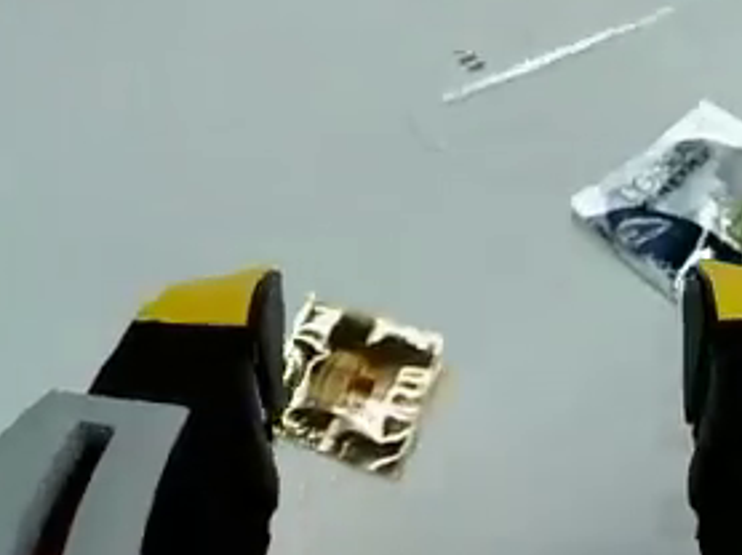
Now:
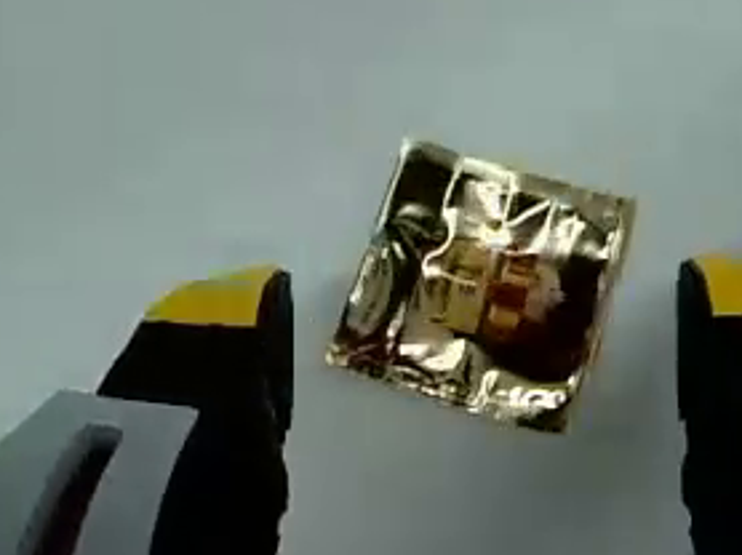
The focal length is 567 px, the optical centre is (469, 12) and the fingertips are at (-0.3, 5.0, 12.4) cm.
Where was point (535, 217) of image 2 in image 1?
[384, 341]
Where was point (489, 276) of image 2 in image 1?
[352, 374]
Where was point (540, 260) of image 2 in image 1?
[385, 368]
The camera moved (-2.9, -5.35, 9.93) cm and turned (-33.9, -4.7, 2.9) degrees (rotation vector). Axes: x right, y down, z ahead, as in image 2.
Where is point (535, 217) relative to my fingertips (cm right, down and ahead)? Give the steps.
In image 1: (384, 341)
Lens distortion: too large to triangulate
Estimated depth: about 14.1 cm
Right of the camera: about 1.7 cm
Down from the camera: about 5.4 cm
From the fingertips = (right, down, depth) - fingertips = (1.7, 5.4, 14.1) - (-0.3, 5.0, 12.4) = (2.0, 0.4, 1.7) cm
Between the fingers? no
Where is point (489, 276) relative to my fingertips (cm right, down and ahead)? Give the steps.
In image 1: (352, 374)
Lens distortion: too large to triangulate
Estimated depth: about 13.5 cm
Right of the camera: about 0.5 cm
Down from the camera: about 6.8 cm
From the fingertips = (right, down, depth) - fingertips = (0.5, 6.8, 13.5) - (-0.3, 5.0, 12.4) = (0.8, 1.8, 1.1) cm
Between the fingers? maybe
